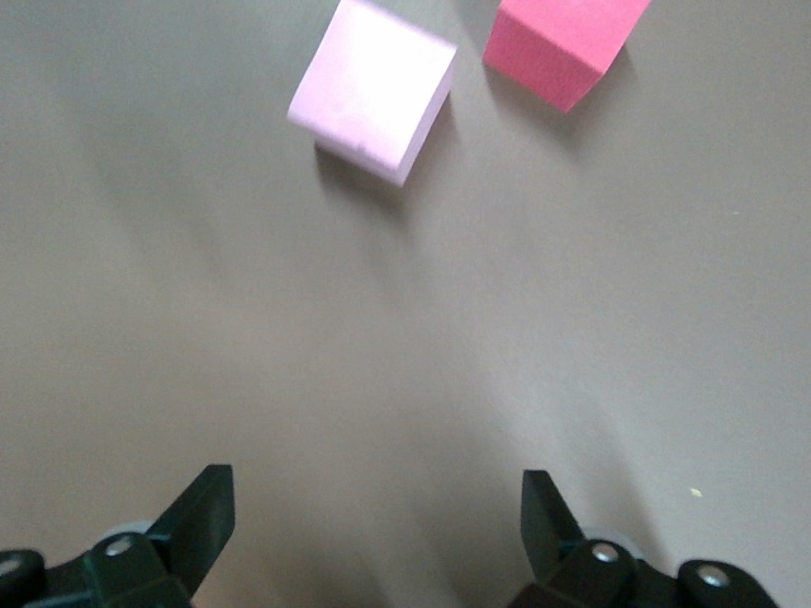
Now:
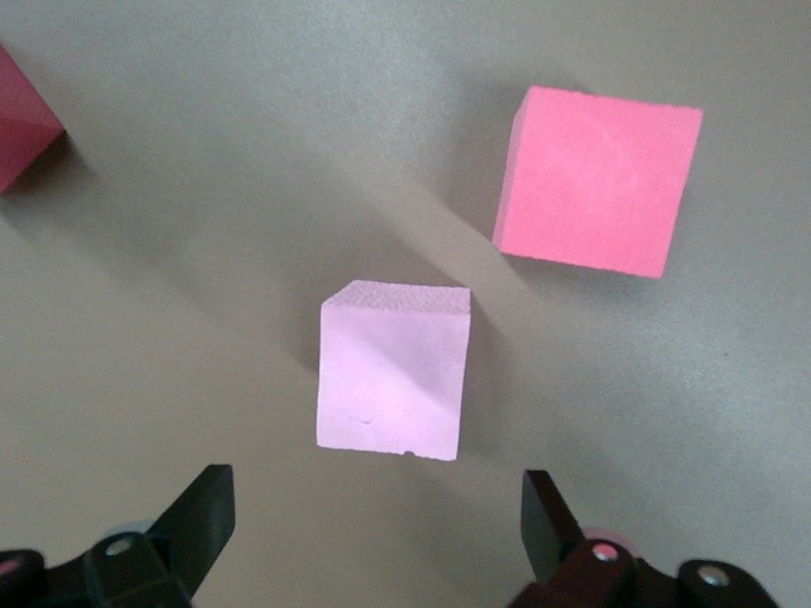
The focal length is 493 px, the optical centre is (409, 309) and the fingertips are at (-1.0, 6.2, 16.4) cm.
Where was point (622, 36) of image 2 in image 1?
out of view
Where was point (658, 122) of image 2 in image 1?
out of view
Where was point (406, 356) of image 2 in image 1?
[390, 63]
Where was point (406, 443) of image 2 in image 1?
[362, 135]
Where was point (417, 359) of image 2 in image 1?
[398, 68]
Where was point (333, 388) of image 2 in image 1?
[322, 67]
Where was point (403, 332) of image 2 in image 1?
[397, 42]
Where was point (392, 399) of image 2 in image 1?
[365, 94]
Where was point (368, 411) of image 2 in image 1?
[341, 96]
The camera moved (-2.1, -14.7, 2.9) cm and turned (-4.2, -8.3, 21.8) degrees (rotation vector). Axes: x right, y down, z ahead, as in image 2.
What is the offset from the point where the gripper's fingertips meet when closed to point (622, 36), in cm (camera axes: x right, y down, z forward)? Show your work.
In image 1: out of view, so can't triangulate
Estimated depth: about 21.7 cm
Right of the camera: about 9.5 cm
Down from the camera: about -12.2 cm
From the fingertips = (right, down, depth) - fingertips = (9.5, -12.2, 21.7) - (-1.0, 6.2, 16.4) = (10.5, -18.4, 5.3) cm
Between the fingers? no
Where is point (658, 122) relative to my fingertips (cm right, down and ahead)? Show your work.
In image 1: out of view, so can't triangulate
Estimated depth: about 16.8 cm
Right of the camera: about 8.6 cm
Down from the camera: about -6.5 cm
From the fingertips = (right, down, depth) - fingertips = (8.6, -6.5, 16.8) - (-1.0, 6.2, 16.4) = (9.6, -12.7, 0.4) cm
Between the fingers? no
